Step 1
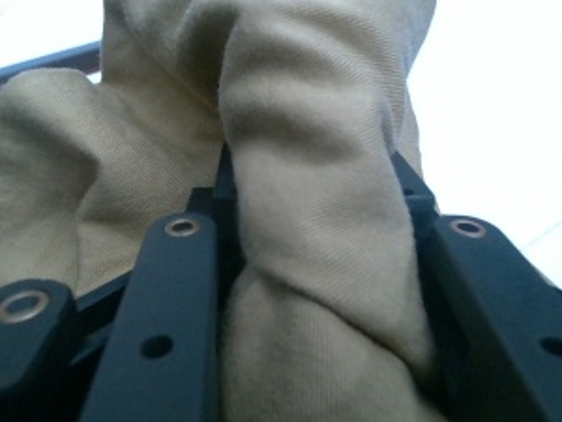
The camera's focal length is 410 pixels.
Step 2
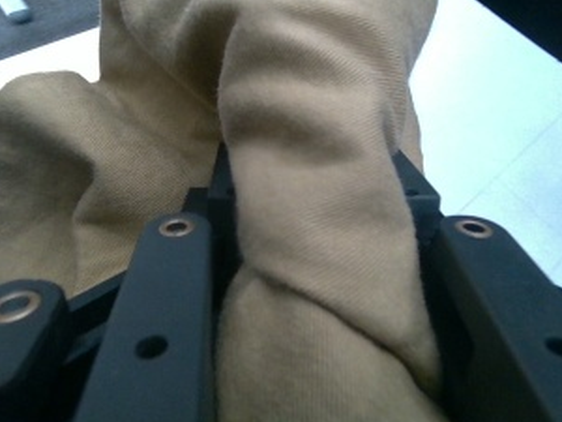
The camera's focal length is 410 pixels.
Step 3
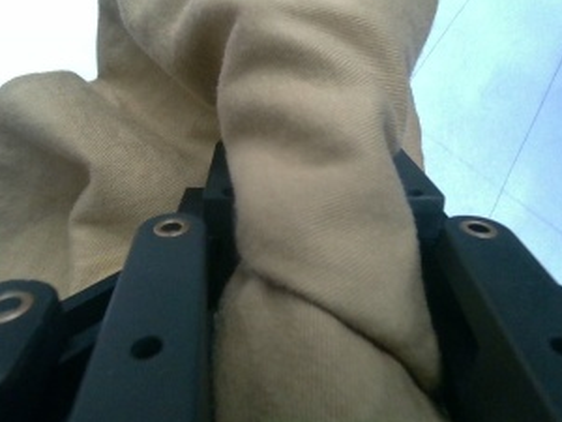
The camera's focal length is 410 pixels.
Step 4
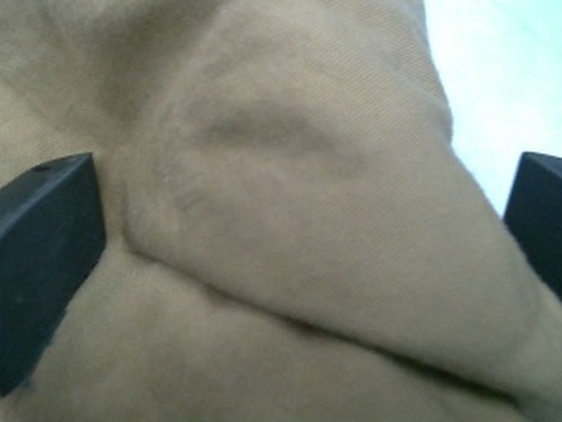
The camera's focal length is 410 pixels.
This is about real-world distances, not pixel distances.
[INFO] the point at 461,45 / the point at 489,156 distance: 49 millimetres
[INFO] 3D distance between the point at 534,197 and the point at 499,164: 88 millimetres
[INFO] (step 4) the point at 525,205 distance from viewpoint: 86 millimetres
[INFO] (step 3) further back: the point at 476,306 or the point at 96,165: the point at 96,165
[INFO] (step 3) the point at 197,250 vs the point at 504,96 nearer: the point at 197,250
